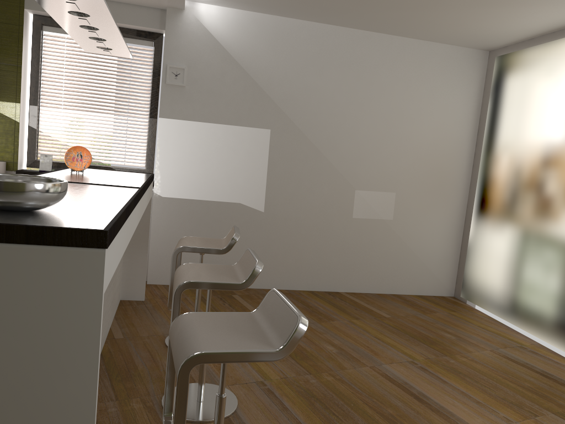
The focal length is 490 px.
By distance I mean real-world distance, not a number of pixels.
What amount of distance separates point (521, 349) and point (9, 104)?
5.01 m

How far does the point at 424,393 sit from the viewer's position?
311 cm

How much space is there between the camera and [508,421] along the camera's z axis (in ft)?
9.36

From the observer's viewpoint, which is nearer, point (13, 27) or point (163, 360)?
point (163, 360)

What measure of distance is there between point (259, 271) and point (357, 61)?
3274 millimetres

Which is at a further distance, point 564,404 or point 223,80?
point 223,80

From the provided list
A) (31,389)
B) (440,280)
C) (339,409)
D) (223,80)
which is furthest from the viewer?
(440,280)

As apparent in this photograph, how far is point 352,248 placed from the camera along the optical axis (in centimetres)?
529

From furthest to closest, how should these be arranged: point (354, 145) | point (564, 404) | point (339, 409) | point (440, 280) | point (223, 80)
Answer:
point (440, 280) → point (354, 145) → point (223, 80) → point (564, 404) → point (339, 409)

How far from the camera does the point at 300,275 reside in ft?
17.1

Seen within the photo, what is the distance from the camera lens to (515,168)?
4.75 meters

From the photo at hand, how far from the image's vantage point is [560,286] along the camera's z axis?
13.4ft

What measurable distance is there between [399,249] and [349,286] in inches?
27.2

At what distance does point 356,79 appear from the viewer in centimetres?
505

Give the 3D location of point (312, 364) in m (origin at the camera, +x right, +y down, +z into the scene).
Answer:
(0.20, 1.05, 3.37)

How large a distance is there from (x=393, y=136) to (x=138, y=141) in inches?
104

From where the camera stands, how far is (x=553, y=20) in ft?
13.4

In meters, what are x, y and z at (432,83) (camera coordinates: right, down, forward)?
(1.60, -1.38, 5.23)

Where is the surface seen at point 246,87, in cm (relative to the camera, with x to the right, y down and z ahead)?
(-35, -123, 483)

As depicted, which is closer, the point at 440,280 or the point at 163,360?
the point at 163,360

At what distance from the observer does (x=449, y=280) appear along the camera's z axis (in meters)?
5.59

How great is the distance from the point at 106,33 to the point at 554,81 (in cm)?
374

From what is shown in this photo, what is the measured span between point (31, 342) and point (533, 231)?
4282mm
